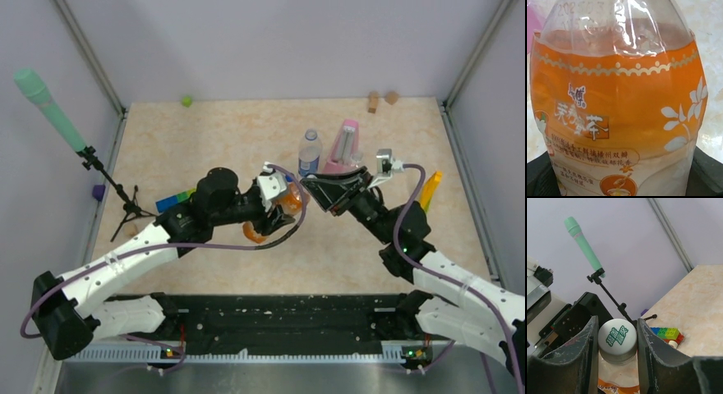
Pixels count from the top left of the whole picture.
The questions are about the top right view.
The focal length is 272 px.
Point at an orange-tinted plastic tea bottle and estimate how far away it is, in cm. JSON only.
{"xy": [617, 111], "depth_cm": 7.3}
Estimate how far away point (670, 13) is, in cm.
8.1
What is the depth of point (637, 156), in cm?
8.0
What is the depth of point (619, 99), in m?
0.072
